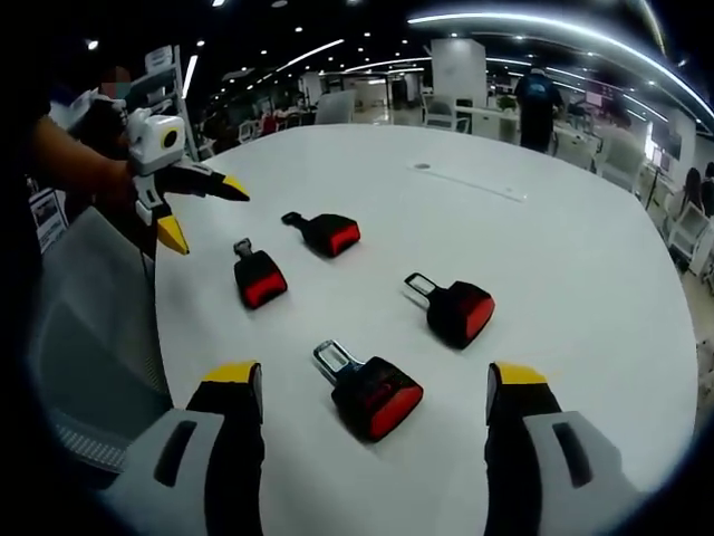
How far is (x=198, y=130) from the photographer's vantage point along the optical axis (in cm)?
431.1

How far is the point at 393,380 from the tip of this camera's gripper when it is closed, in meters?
0.026

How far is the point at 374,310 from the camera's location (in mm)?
223

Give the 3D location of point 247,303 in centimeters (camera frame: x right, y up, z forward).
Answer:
(-12.9, -4.4, 23.5)

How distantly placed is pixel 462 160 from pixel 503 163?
0.427 ft

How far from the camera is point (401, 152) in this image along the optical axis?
0.644 m

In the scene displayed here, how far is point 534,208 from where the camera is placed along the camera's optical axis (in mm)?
347

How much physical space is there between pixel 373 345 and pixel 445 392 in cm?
7.4

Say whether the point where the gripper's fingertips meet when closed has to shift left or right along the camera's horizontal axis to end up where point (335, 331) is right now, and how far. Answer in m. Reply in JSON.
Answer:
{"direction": "left", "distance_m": 0.031}

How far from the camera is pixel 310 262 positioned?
0.951ft

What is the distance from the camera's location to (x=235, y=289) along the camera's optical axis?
266 mm

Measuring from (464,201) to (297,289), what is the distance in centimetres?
31.0

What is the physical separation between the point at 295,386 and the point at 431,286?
0.160 meters

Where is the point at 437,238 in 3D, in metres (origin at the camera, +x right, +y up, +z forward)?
(0.098, 0.033, 0.301)

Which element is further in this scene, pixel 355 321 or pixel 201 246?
pixel 201 246

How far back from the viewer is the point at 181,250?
7.35 inches

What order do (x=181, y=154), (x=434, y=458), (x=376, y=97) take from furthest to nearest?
(x=376, y=97)
(x=181, y=154)
(x=434, y=458)

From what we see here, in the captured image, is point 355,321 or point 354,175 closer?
point 355,321

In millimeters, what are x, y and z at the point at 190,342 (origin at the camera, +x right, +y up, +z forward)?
(-200, -91, 205)

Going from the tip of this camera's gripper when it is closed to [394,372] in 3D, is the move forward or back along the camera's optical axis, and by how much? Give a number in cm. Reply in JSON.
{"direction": "forward", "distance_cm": 2.0}

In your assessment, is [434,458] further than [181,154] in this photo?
No

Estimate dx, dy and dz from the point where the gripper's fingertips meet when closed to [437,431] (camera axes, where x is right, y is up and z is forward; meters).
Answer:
(0.049, -0.058, 0.005)

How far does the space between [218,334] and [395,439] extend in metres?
0.205

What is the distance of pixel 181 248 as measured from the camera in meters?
0.186

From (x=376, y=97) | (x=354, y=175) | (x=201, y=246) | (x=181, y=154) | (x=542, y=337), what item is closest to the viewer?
(x=542, y=337)

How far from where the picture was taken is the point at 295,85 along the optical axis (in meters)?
4.950

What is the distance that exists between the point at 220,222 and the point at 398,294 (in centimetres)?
40.7
